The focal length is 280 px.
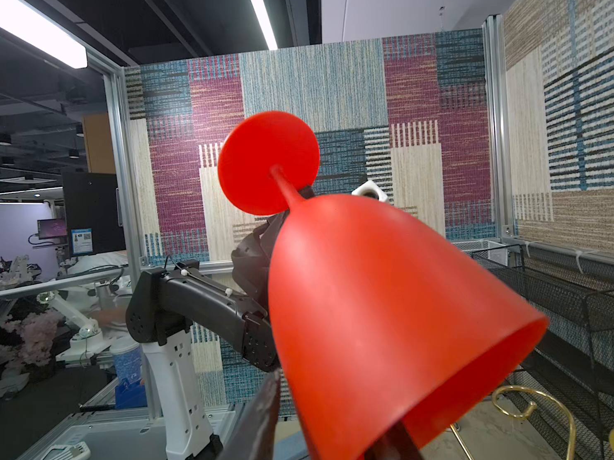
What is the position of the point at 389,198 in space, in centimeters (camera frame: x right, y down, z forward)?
(23.4, -8.2, 77.2)

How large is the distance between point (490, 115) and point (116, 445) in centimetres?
126.8

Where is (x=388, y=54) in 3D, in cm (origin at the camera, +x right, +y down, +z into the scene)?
(22.2, -44.5, 73.9)

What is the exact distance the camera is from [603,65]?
44.7 cm

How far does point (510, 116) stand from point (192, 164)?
2.807ft

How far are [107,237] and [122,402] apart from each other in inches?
18.78

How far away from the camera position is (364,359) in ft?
0.223

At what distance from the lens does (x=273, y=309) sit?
109 mm

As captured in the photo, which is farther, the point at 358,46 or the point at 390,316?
the point at 358,46

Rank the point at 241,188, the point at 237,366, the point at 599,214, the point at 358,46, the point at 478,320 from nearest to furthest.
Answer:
the point at 478,320
the point at 241,188
the point at 599,214
the point at 358,46
the point at 237,366

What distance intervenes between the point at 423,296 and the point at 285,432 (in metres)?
0.794

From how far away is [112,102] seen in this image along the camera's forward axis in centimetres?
76.7

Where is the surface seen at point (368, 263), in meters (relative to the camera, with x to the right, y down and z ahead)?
(0.019, 0.010, 0.084)

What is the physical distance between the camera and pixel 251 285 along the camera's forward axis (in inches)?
14.56

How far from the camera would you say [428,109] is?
0.746m

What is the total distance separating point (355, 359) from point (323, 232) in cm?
4.5

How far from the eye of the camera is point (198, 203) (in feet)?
2.631

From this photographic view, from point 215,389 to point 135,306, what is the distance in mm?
494

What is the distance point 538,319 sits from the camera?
0.223 feet

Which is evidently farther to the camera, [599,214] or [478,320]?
[599,214]

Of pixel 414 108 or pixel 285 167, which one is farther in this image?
pixel 414 108

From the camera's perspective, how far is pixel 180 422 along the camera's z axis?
1.615 feet

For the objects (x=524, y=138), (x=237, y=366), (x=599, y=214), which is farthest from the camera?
(x=237, y=366)
